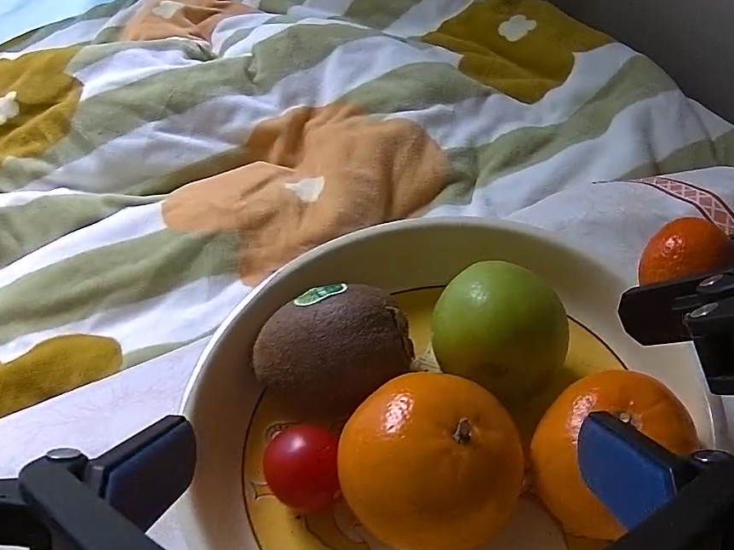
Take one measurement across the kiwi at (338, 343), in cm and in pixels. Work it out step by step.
Real span: about 5.8 cm
Edge pixels: (272, 393), (394, 301)
Span in pixels = sqrt((394 - 272)^2 + (393 - 301)^2) = 153 px
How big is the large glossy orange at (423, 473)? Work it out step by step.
Real span: about 5.8 cm
Edge pixels: (367, 530), (496, 401)
Span in pixels = sqrt((496 - 367)^2 + (530 - 401)^2) = 182 px
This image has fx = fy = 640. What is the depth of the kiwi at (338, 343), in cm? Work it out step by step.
Depth = focal length * real span / span in pixels = 640 * 5.8 / 153 = 24.3 cm
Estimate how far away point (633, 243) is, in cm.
30.8
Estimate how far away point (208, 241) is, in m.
0.566
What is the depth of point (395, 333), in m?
0.235
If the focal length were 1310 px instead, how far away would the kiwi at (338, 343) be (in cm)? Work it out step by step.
Depth = focal length * real span / span in pixels = 1310 * 5.8 / 153 = 49.7 cm
